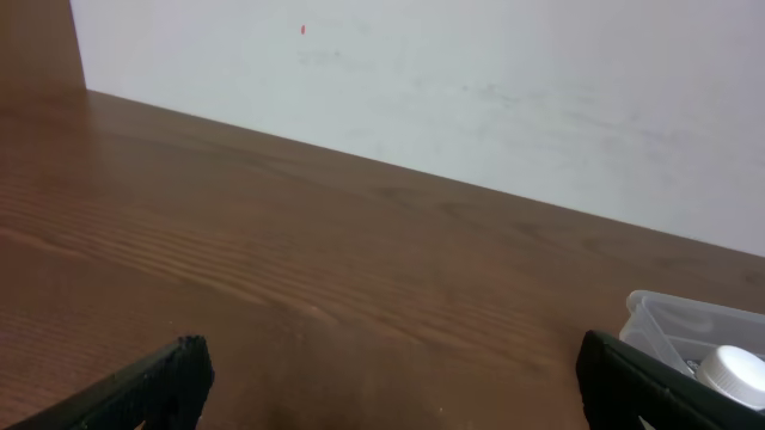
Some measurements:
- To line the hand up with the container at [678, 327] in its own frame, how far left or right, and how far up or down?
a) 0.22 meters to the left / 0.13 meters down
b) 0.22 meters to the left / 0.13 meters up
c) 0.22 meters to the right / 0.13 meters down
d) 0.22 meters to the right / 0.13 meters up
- c
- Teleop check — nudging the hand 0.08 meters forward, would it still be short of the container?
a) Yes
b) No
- a
